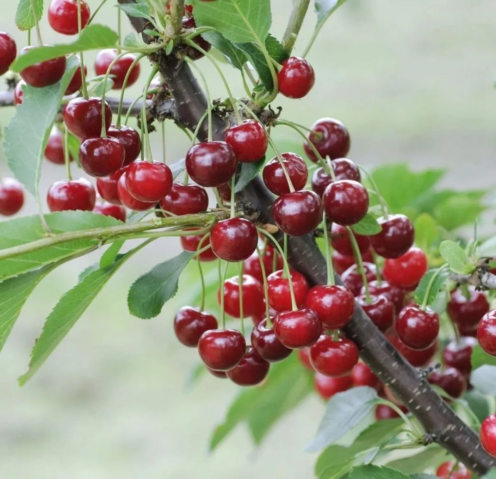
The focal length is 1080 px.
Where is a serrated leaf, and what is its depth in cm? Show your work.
Pixel: (34, 128)
Endpoints: (16, 177), (70, 56)
Apparent size = sqrt((70 - 16)^2 + (177 - 56)^2) = 133 px
Physical size ≈ 5.1 cm
Distance from the camera = focal length * physical size / apparent size = 1080 * 5.1 / 133 = 41.4 cm
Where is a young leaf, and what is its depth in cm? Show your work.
Pixel: (156, 287)
Endpoints: (132, 313), (188, 251)
Apparent size = sqrt((188 - 132)^2 + (313 - 251)^2) = 84 px
Physical size ≈ 3.7 cm
Distance from the camera = focal length * physical size / apparent size = 1080 * 3.7 / 84 = 47.6 cm
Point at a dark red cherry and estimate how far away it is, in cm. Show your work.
Pixel: (297, 212)
Endpoints: (274, 219), (322, 205)
Apparent size = sqrt((322 - 274)^2 + (219 - 205)^2) = 50 px
Physical size ≈ 2.0 cm
Distance from the camera = focal length * physical size / apparent size = 1080 * 2.0 / 50 = 43.2 cm
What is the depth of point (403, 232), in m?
0.50
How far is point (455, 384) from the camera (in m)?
0.55
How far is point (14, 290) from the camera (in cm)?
41.9
